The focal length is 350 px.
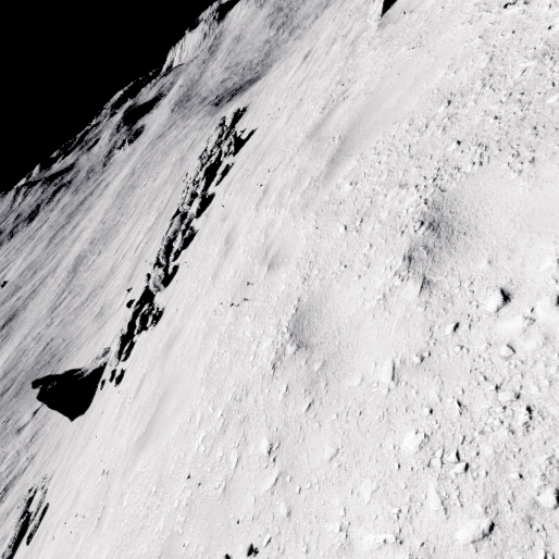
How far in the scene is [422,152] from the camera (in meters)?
2.67

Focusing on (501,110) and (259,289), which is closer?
(501,110)

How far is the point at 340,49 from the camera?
793 cm

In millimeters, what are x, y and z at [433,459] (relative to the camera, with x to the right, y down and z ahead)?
(597, 705, 1345)

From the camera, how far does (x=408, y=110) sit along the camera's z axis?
3.32 meters

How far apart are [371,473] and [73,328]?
28.4m

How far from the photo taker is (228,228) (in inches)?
271

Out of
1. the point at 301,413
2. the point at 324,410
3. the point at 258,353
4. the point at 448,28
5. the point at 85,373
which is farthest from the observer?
the point at 85,373

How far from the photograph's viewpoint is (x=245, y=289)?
426 centimetres

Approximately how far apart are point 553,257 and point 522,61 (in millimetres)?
1660

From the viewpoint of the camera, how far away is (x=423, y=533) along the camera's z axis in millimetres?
1223

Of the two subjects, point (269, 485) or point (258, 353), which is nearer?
point (269, 485)

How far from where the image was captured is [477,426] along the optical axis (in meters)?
1.29

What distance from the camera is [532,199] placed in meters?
1.66

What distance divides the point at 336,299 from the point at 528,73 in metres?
1.75

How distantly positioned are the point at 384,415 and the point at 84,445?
10559 mm

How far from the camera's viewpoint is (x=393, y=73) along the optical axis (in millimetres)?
4296

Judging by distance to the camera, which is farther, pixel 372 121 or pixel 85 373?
pixel 85 373

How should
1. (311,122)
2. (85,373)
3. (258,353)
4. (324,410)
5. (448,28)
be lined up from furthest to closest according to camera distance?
1. (85,373)
2. (311,122)
3. (448,28)
4. (258,353)
5. (324,410)

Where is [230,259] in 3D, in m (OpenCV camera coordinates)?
(-0.82, -0.31, 5.63)

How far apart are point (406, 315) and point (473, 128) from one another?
1.35 m

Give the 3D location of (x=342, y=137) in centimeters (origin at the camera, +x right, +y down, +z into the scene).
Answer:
(73, -168, 438)

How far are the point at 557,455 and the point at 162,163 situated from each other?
46.2 metres
